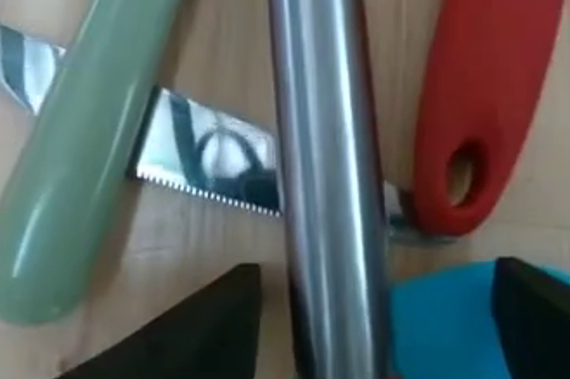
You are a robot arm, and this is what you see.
(1) If the red handle at column 494, row 45 were slid straight up to the top edge of the photo, would it still be in the left half?
Solution: no
(2) If a gripper meant to grasp the rightmost of the steel handle at column 319, row 134 or the red handle at column 494, row 45 in the image slipped onto the other one, which did it end up grasping?
Solution: the steel handle
(3) Which side of the steel handle at column 319, row 134, right or left, should a spoon go if it must sit between the steel handle at column 319, row 134 and the green handle at column 104, row 118 in the picture?
Solution: left
(4) Holding the gripper still, which way must the green handle at column 104, row 118 be shifted, left or right as the camera sees it, to end up at the gripper?
Solution: right
